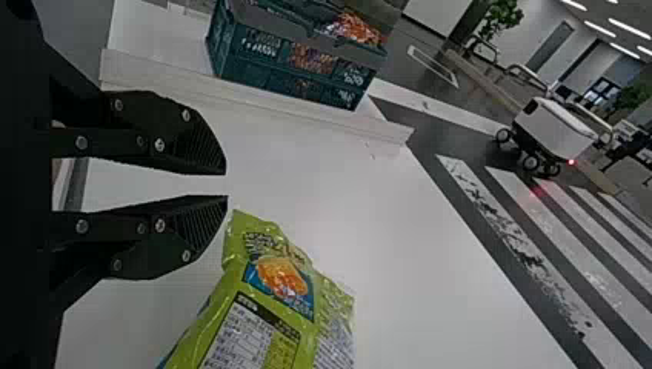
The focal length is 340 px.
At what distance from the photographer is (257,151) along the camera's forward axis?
505mm

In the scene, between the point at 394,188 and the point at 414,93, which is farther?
the point at 414,93

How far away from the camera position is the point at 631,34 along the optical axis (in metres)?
8.70

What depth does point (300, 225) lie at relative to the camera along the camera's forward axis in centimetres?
43.3

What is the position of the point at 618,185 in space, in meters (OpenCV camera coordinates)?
(4.495, 0.034, 5.172)

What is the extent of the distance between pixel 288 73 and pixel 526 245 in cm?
251.6

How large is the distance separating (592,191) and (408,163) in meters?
5.37

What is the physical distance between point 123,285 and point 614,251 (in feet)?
13.98

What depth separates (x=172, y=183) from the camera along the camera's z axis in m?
0.39

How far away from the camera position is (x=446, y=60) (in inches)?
286.21

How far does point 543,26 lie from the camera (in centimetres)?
1112.4

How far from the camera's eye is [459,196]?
8.422 ft

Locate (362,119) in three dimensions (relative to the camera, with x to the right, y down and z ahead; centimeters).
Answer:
(6.4, -13.3, 69.7)

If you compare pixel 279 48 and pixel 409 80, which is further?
pixel 409 80

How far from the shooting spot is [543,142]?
12.516 ft

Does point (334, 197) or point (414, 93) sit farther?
point (414, 93)

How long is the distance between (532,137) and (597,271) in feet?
5.87

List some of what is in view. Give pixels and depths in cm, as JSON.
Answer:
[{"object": "green snack bag", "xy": [285, 306], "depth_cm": 24.8}]
